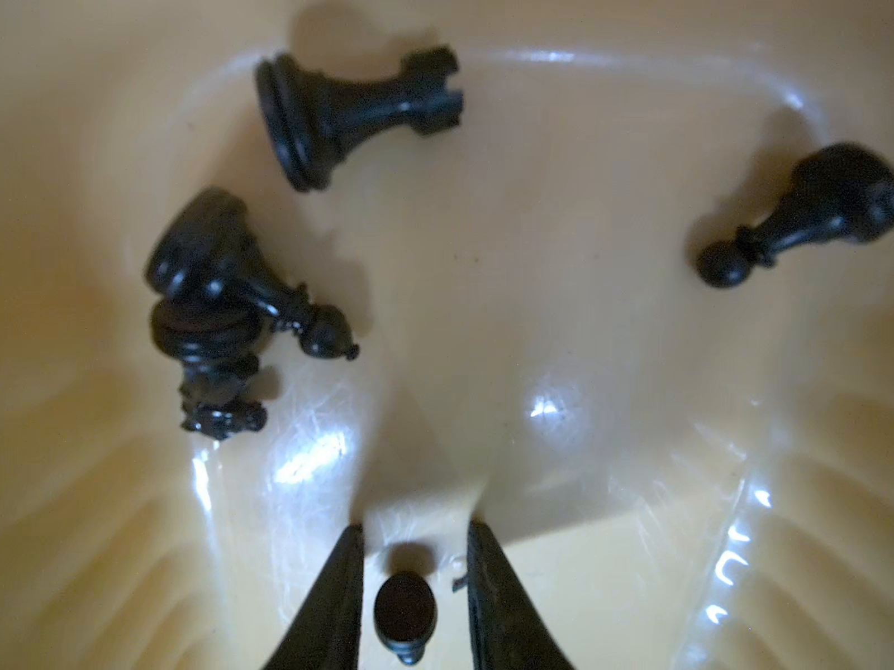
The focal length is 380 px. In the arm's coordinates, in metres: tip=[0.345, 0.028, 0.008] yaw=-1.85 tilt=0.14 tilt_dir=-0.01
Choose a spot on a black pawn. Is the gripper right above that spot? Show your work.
Black pawn: at (407, 612)
Spot straight below the gripper: (409, 537)
Offset right in the image ≈ 0.000 m
Offset up in the image ≈ -0.011 m
Image right, in the arm's axes = (cos(yaw), sin(yaw)) = (cos(-1.85), sin(-1.85)) = (-0.276, -0.961)
Image up, in the arm's axes = (-sin(yaw), cos(yaw)) = (0.961, -0.276)
Move = offset right × image right + offset up × image up = 0.000 × (-0.276, -0.961) + (-0.011) × (0.961, -0.276) = (-0.011, 0.003) m
Target = tip + move = (0.345, 0.028) + (-0.011, 0.003) = (0.334, 0.031) m
Distance to move = √((-0.011)² + 0.003²) = 0.011 m
Lined up (within 0.02 m)? 0.011 < 0.02, so yes
